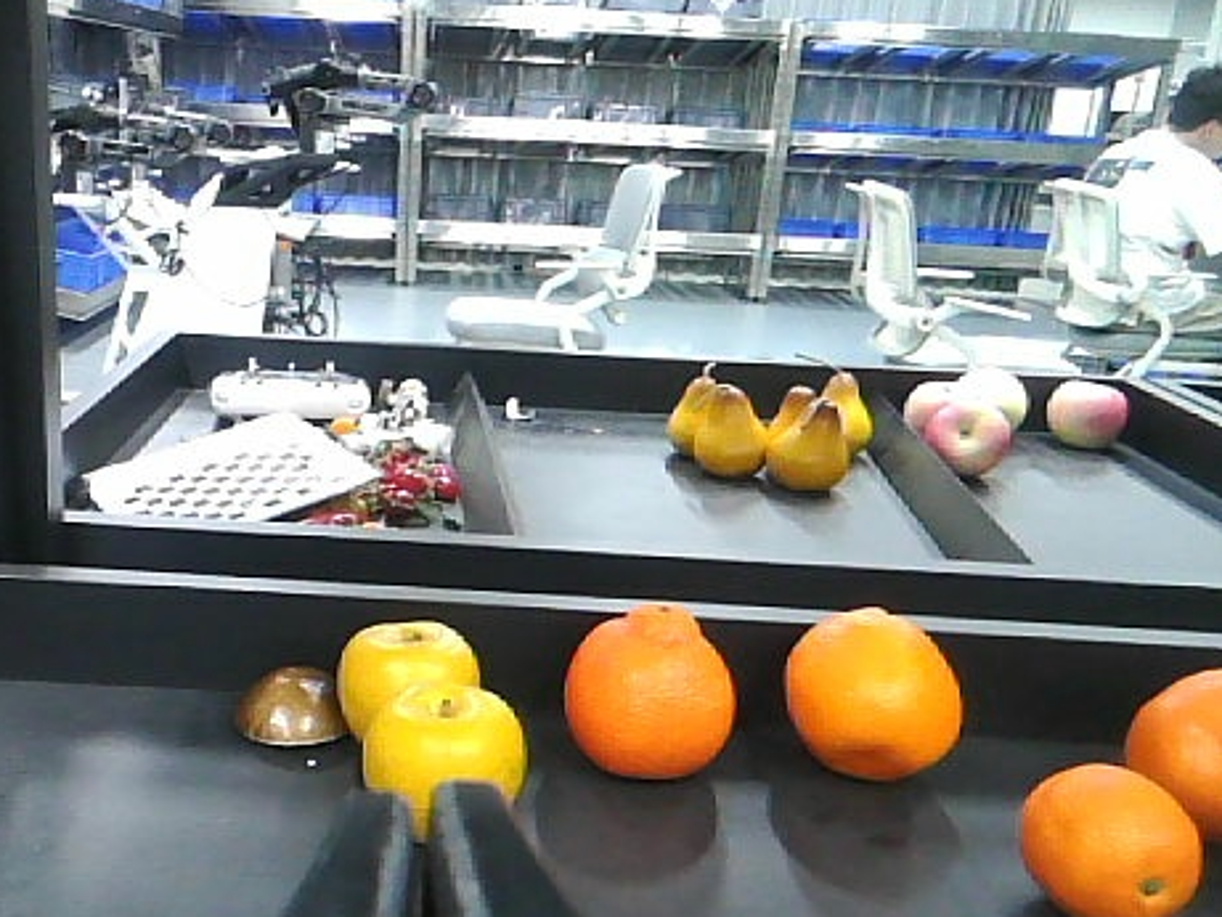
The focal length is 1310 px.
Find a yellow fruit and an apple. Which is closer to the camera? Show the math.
Yellow fruit: at (436, 735), depth ≈ 65.0 cm
Apple: at (1082, 412), depth ≈ 148.4 cm
Depths: 65.0 < 148.4
Closer: yellow fruit
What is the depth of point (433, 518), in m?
1.17
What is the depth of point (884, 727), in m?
0.72
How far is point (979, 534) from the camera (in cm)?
113.3
